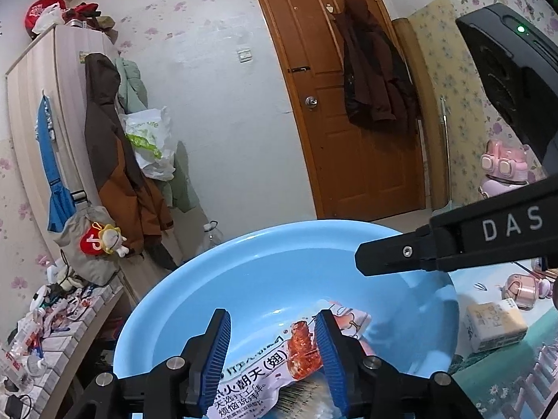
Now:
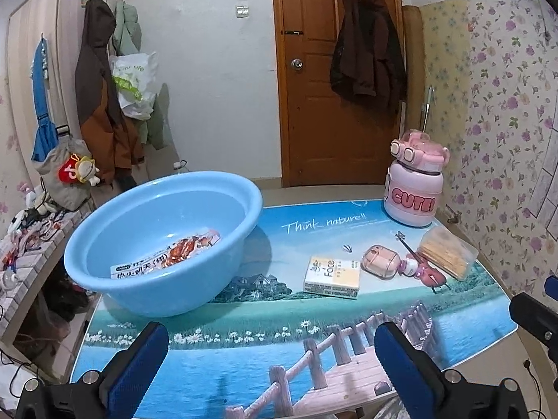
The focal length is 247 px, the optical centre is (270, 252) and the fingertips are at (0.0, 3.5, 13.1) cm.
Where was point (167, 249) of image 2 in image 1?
[279, 342]
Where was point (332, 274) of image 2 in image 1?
[501, 322]
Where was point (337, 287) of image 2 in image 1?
[509, 334]
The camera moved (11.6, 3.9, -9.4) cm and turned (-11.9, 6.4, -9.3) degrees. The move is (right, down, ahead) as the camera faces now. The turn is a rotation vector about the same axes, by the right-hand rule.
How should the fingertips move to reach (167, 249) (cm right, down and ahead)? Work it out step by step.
Same point in image 1: (279, 342)
Lens distortion: too large to triangulate
Depth ≈ 31.8 cm
Right of the camera ≈ -14.2 cm
Down from the camera ≈ -0.3 cm
Offset = (right, down, depth) − fingertips = (-14.2, -0.3, 31.8) − (0.0, 3.5, 13.1) = (-14.2, -3.8, 18.7) cm
Would the fingertips close on that exact spot? no
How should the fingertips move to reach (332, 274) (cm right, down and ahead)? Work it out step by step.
Same point in image 1: (501, 322)
Lens distortion: too large to triangulate
Depth ≈ 27.9 cm
Right of the camera ≈ 7.2 cm
Down from the camera ≈ 2.6 cm
Offset = (right, down, depth) − fingertips = (7.2, 2.6, 27.9) − (0.0, 3.5, 13.1) = (7.2, -0.9, 14.8) cm
Would the fingertips close on that exact spot? no
